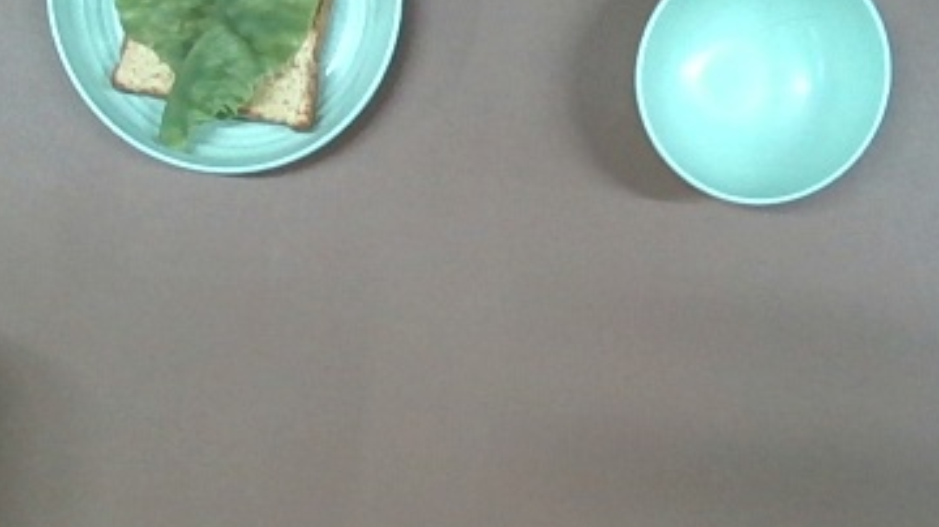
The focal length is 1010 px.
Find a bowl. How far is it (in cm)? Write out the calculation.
Location: (762, 56)
Endpoints: (637, 74), (890, 74)
Apparent span = 890 - 637 = 253 px
True span ~ 13.4 cm
Depth = focal length * true span / apparent span = 1010 * 13.4 / 253 = 53.5 cm
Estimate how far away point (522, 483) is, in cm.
62.1
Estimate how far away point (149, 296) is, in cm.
60.9
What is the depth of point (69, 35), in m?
0.567
